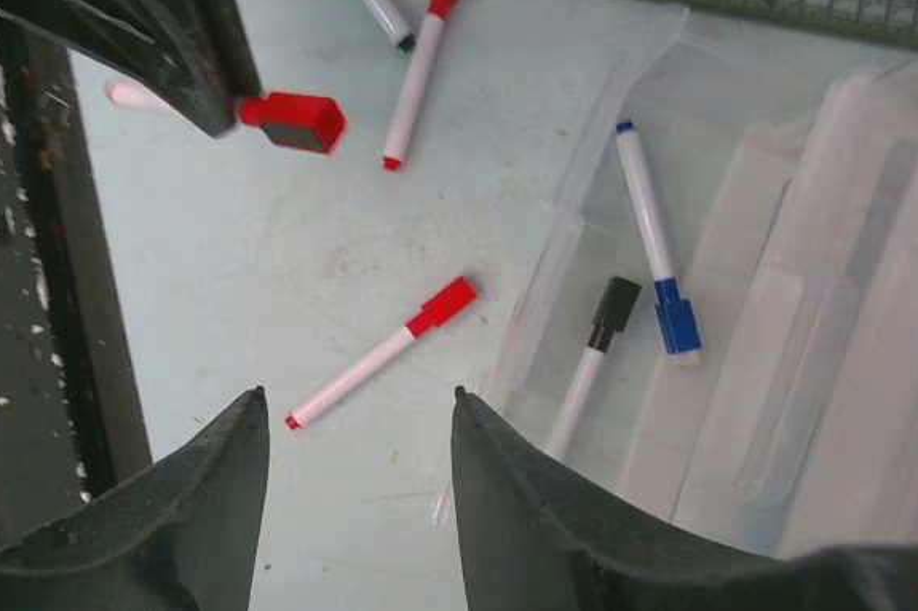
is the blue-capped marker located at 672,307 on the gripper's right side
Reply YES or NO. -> YES
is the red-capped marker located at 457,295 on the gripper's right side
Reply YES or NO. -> YES
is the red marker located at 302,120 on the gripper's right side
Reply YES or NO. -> NO
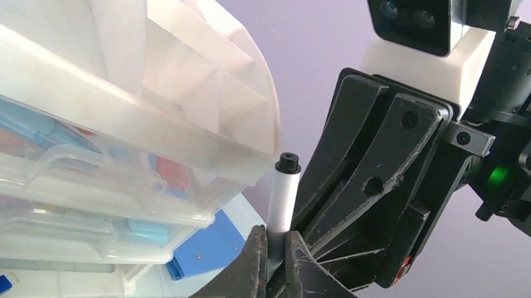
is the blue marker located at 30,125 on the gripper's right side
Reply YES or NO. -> NO
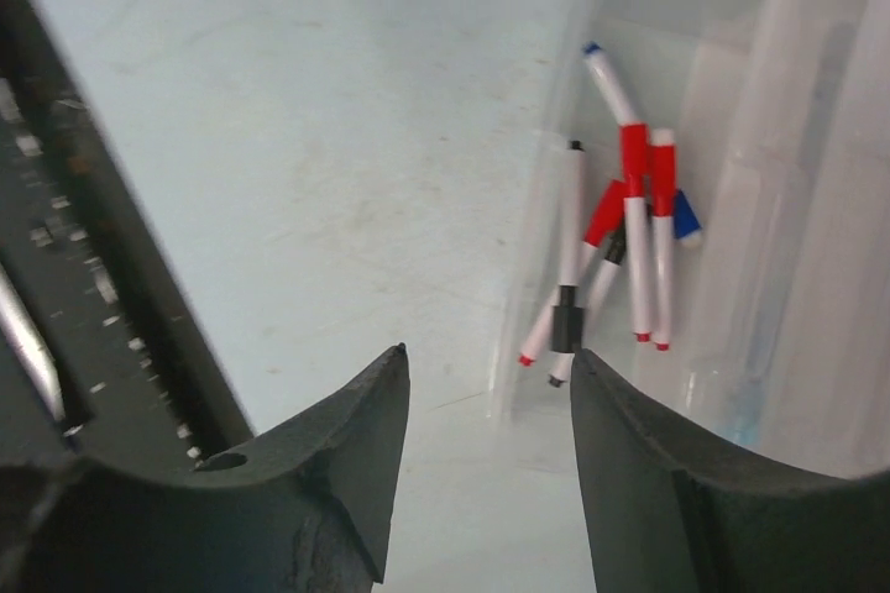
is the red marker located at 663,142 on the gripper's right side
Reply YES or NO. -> YES
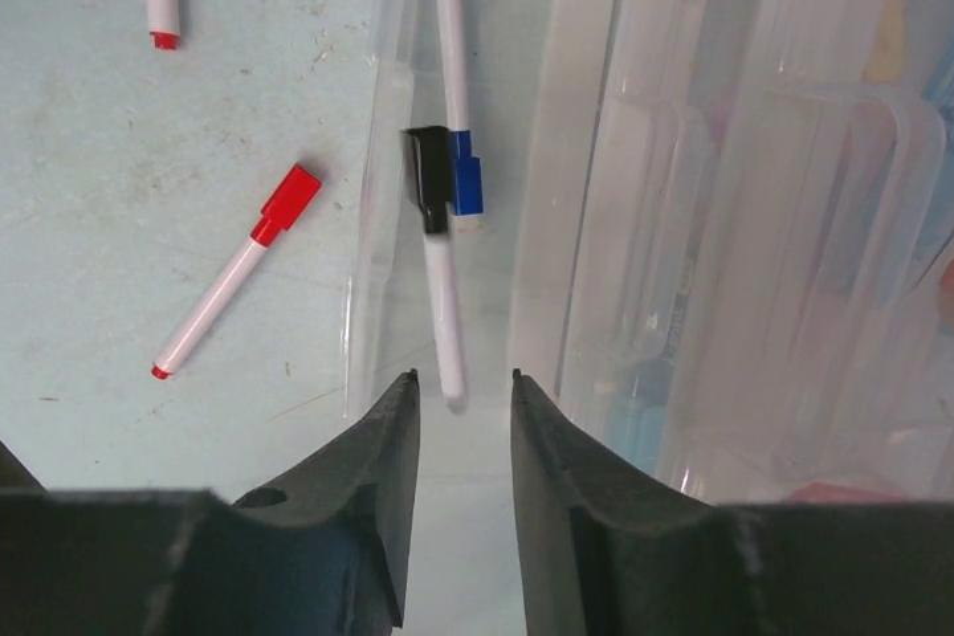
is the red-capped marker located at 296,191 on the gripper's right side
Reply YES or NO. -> NO
